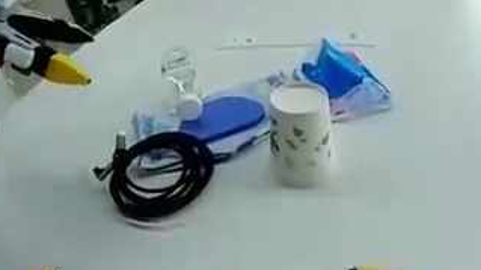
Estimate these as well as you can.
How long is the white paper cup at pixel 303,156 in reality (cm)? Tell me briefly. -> Roughly 9.5 centimetres.
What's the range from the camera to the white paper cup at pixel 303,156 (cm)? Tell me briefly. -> 27.5 centimetres from the camera.
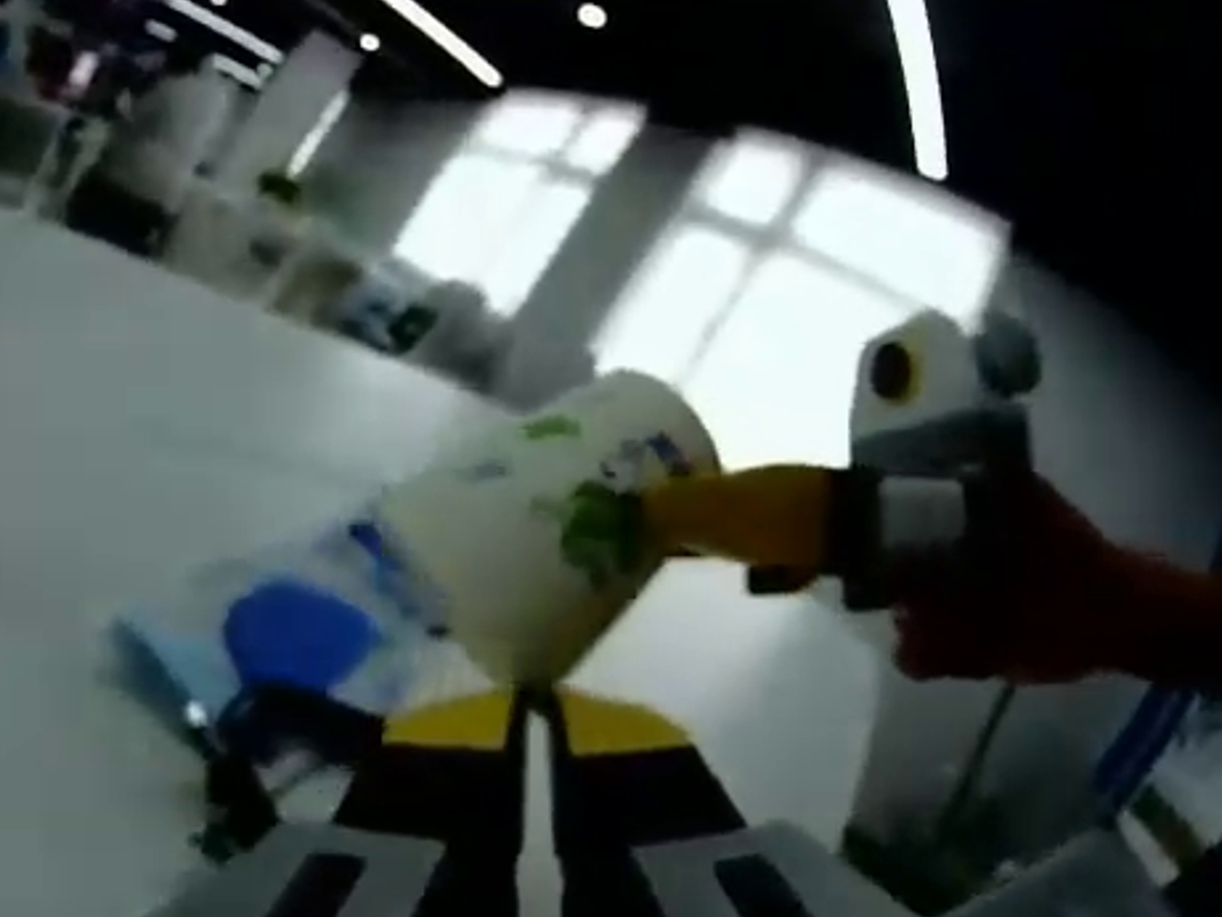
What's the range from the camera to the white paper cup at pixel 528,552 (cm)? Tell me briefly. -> 10.9 centimetres from the camera.
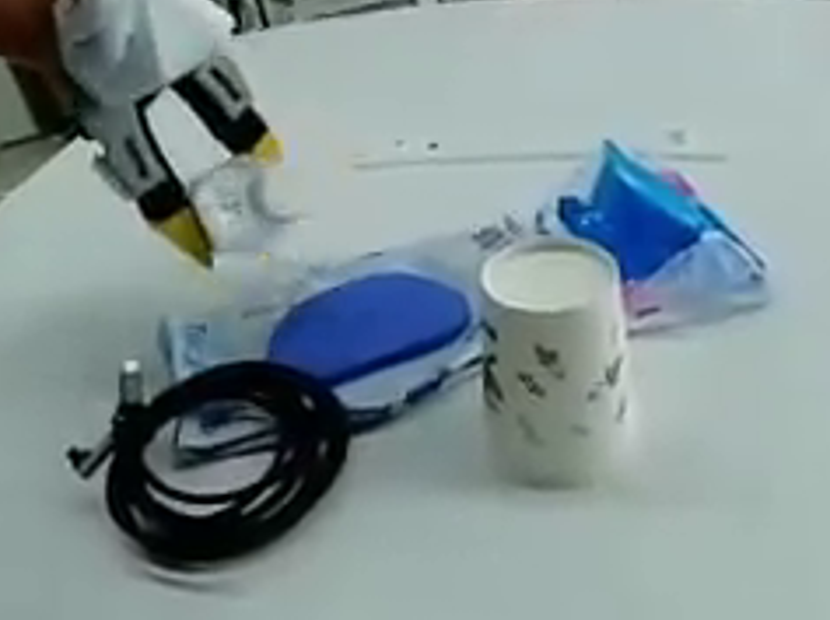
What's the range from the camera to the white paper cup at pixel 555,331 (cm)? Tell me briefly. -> 25.3 centimetres from the camera.
